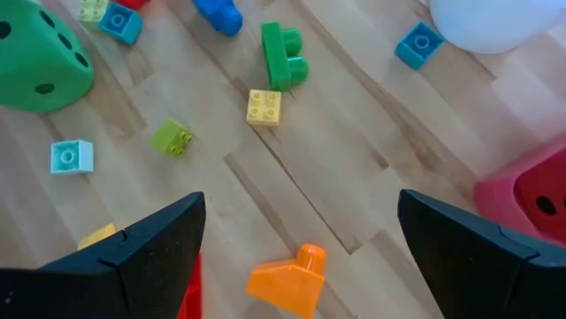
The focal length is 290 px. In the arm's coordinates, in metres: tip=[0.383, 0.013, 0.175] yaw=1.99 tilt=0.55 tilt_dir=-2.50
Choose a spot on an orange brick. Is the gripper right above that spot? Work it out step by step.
Orange brick: at (287, 279)
Going straight down, the gripper lands at: (318, 208)
Gap right in the picture ≈ -0.028 m
Gap up in the picture ≈ -0.062 m
Picture right, in the arm's axes = (cos(yaw), sin(yaw)) = (cos(1.99), sin(1.99)) = (-0.407, 0.913)
Picture up, in the arm's axes = (-sin(yaw), cos(yaw)) = (-0.913, -0.407)
Move = gap right × picture right + gap up × picture up = -0.028 × (-0.407, 0.913) + (-0.062) × (-0.913, -0.407) = (0.068, 0.000) m
Target = tip + move = (0.383, 0.013) + (0.068, 0.000) = (0.451, 0.013) m
Distance to move = √(0.068² + 0.000²) = 0.068 m
Lined up (within 0.02 m)? 0.068 ≥ 0.02, so no
